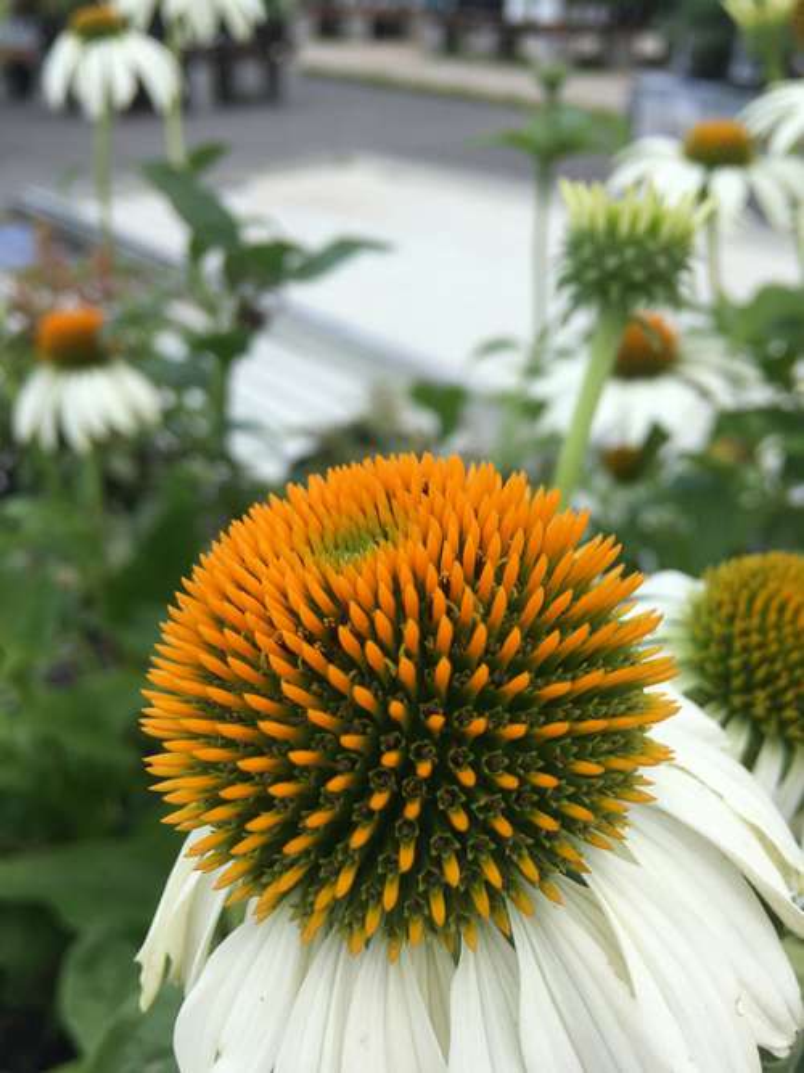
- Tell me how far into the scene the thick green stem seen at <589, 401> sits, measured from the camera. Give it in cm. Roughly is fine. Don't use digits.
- forty centimetres
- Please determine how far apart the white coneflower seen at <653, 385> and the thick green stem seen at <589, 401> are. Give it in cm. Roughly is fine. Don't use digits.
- eighteen centimetres
